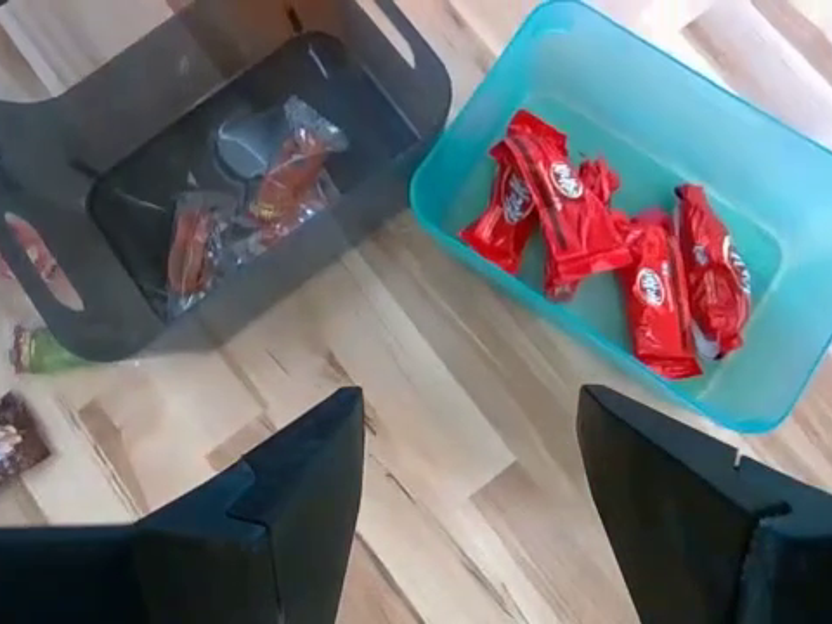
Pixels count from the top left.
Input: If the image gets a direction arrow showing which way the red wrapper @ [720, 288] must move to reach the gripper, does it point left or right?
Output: left
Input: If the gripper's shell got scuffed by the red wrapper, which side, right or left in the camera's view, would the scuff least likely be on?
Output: left
